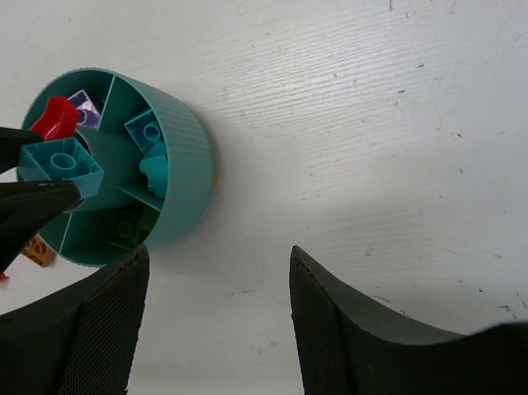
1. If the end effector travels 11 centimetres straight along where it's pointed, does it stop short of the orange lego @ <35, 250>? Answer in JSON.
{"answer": true}
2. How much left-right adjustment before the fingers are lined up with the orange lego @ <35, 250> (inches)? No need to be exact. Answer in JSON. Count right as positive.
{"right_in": -9}
